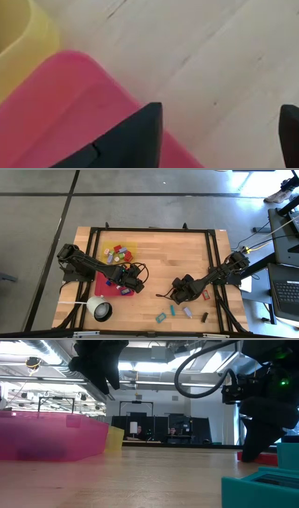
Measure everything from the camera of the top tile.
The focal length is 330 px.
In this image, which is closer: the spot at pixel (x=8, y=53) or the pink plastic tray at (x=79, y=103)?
Closer: the spot at pixel (x=8, y=53)
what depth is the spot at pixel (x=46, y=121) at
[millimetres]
The spot at pixel (x=46, y=121) sits about 243 mm away.
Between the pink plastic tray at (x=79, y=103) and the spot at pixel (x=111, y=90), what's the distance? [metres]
Best guess: 0.024 m.
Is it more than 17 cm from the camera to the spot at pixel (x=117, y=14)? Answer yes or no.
Yes
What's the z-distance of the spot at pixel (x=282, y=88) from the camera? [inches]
9.2 in.
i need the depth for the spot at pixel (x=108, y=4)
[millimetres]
I'd say 252 mm.
